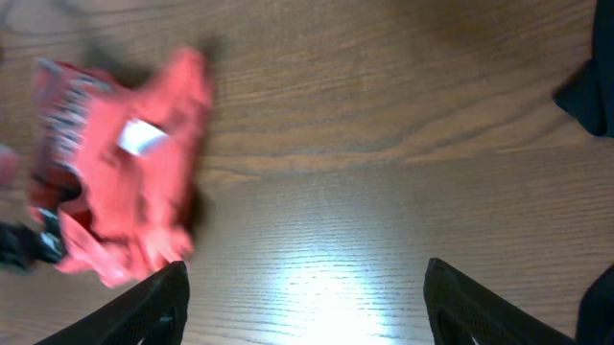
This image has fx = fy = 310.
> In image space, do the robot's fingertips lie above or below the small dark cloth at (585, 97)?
The robot's fingertips appear below the small dark cloth at (585, 97) in the picture.
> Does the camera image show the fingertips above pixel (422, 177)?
No.
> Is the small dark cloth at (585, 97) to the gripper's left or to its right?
Right, no doubt.
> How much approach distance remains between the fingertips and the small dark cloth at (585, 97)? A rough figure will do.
17 cm more.
